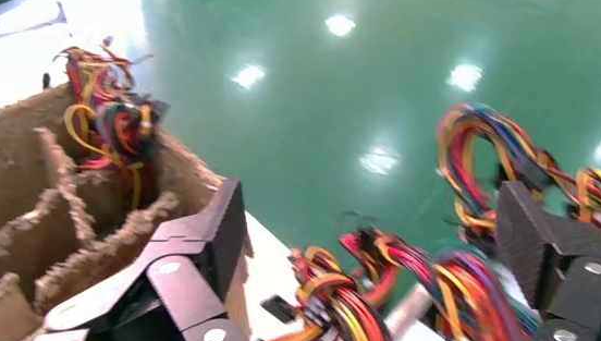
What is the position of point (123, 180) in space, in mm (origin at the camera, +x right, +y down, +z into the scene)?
(-185, 11, 515)

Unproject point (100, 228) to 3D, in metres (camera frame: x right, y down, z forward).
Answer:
(-0.216, 0.063, 0.534)

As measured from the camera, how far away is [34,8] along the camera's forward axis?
1.765 m

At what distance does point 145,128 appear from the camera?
47.5 centimetres

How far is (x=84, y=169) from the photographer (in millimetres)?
497

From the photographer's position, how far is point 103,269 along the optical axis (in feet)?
1.404

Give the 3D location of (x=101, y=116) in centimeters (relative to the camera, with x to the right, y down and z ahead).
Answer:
(-18.4, -5.1, 45.9)

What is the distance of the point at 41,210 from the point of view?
1.518 feet

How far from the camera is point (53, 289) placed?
0.391 m

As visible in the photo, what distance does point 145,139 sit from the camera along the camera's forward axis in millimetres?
483

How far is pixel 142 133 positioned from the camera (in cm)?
47.6

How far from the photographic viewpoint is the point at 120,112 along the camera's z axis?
468 millimetres
